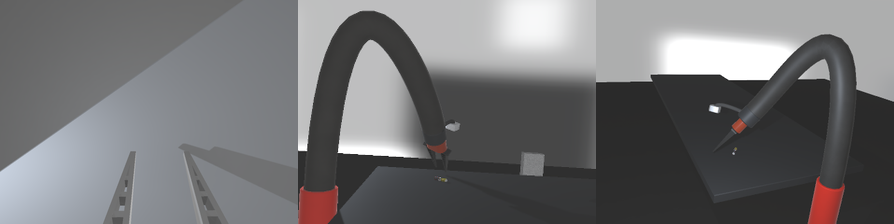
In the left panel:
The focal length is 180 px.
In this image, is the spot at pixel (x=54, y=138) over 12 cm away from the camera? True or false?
True
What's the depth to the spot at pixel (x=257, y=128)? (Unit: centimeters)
Roughly 14.6 cm
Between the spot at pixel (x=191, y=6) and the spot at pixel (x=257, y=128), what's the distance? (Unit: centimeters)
Roughly 106.1 cm
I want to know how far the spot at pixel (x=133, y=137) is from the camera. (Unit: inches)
Roughly 6.7 in
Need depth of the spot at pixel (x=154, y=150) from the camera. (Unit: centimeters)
Roughly 16.3 cm
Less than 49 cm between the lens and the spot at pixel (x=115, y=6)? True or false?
False
